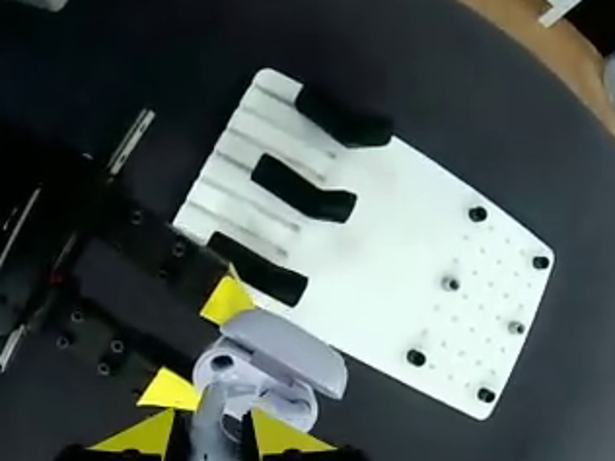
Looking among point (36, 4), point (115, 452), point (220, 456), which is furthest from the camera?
point (36, 4)

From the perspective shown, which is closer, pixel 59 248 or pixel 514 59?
pixel 59 248

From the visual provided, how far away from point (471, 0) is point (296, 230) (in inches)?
57.33

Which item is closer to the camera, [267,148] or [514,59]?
[267,148]

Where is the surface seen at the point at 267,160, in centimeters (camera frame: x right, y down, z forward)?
(-2.4, -4.4, 25.8)

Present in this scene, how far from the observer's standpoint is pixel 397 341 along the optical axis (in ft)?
0.954

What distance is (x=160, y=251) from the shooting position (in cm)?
14.5

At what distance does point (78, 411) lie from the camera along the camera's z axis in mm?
247

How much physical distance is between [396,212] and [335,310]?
0.083 meters

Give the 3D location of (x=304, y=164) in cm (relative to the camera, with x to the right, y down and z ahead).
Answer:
(-0.1, -4.7, 28.9)

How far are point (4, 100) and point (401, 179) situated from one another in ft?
1.059

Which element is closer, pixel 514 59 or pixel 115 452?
pixel 115 452

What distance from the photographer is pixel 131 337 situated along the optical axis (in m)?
0.147

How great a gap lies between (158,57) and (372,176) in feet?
0.609

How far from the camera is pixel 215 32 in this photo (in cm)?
29.6

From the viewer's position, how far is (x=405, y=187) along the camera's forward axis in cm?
30.3

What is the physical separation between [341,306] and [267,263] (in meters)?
0.065

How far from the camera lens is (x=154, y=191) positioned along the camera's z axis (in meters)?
0.275

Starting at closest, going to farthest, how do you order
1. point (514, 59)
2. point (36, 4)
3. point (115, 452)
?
point (115, 452), point (36, 4), point (514, 59)

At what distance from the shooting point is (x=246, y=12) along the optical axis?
0.303 meters

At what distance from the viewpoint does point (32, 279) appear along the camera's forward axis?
130 millimetres

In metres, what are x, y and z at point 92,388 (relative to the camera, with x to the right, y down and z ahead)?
(-0.151, 0.113, 0.251)

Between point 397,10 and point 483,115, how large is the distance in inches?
4.66
